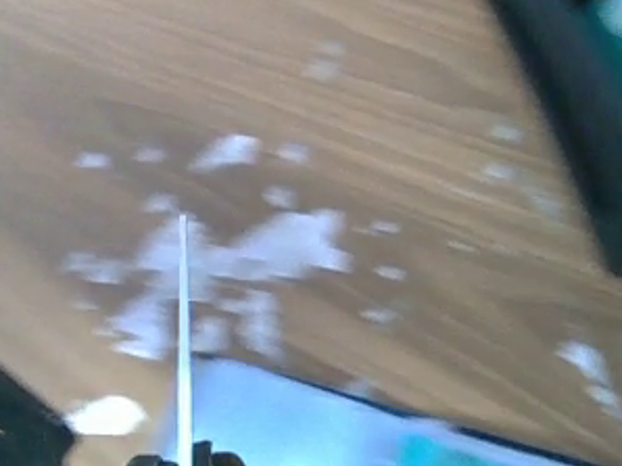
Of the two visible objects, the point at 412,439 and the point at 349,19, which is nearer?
the point at 412,439

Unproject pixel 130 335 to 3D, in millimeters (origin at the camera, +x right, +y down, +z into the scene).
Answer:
(-74, 42, 328)

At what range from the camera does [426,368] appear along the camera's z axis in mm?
276

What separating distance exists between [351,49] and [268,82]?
0.038 metres

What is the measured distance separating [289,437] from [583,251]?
11.0 centimetres

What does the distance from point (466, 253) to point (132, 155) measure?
0.161 meters

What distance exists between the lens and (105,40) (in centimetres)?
40.6

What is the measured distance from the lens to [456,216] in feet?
0.961

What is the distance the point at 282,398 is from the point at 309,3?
6.86 inches

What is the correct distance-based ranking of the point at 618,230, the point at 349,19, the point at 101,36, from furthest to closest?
the point at 101,36, the point at 349,19, the point at 618,230

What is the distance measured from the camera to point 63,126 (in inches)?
15.53

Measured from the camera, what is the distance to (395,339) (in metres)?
0.284

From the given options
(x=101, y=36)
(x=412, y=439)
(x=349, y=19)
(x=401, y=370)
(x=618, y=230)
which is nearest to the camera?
(x=618, y=230)

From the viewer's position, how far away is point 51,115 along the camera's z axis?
402 mm

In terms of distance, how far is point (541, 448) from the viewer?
25.3cm

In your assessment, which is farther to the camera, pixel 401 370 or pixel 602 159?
pixel 401 370

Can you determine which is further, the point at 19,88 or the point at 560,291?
the point at 19,88

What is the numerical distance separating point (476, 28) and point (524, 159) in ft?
0.198

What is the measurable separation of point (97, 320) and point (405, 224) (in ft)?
0.444

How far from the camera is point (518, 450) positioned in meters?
0.243

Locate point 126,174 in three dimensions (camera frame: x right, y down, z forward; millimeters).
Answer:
(-84, -27, 364)

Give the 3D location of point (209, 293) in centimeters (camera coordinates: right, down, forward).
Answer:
(-4.0, 2.4, 32.0)

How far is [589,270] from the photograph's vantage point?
10.56 inches
